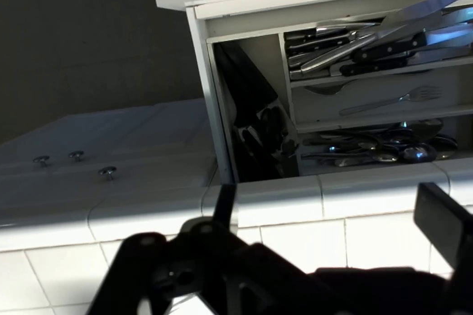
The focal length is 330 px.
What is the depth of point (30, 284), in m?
0.500
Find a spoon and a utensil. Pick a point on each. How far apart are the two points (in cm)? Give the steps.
Spoon: pixel (419, 153), depth ≈ 55.3 cm
Utensil: pixel (423, 93), depth ≈ 54.6 cm
Offset across the image ≈ 9.8 cm
Depth offset = 55.3 - 54.6 = 0.7 cm
Total distance = √(offset across the image² + depth offset²) = √(9.8² + 0.7²) = 9.8 cm
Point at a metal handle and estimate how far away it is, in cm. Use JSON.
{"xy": [107, 170], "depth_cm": 59.0}
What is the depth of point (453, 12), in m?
0.505
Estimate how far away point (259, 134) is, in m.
0.558
